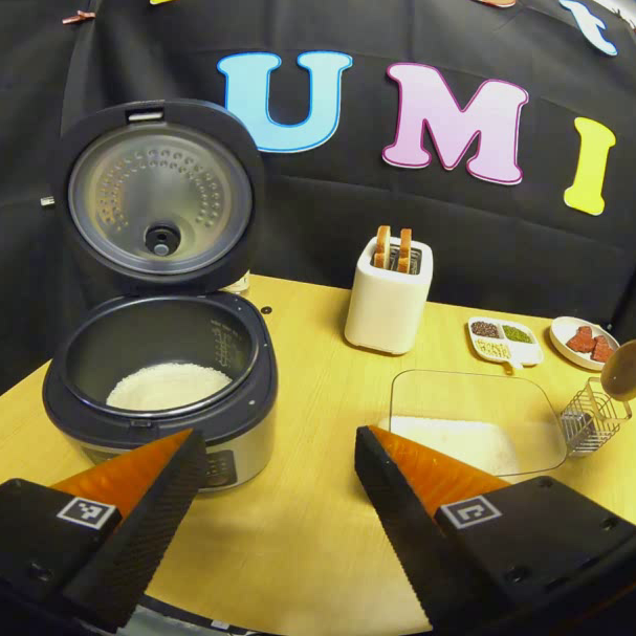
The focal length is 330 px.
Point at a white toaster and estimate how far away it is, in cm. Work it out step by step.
Pixel: (388, 307)
Endpoints: (352, 285), (425, 302)
Size in the image = √((425 − 352)² + (302 − 285)²) = 75 px
Actual size ≈ 12.1 cm
Depth = focal length × actual size / size in the image = 330 × 12.1 / 75 = 53.2 cm
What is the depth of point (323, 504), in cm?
28.9
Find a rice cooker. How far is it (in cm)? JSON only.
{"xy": [160, 412], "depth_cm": 23.6}
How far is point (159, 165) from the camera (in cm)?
31.3
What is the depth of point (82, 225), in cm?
34.0
